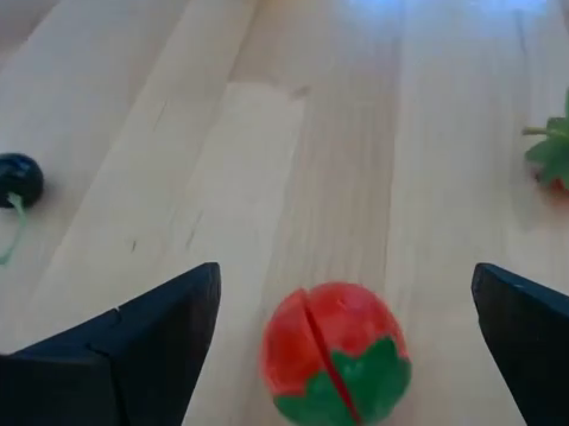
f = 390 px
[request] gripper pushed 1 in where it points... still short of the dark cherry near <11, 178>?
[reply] Yes.
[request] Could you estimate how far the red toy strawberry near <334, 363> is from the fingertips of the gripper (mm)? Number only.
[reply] 22
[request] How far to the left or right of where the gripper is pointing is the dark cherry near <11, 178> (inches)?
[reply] left by 5.5
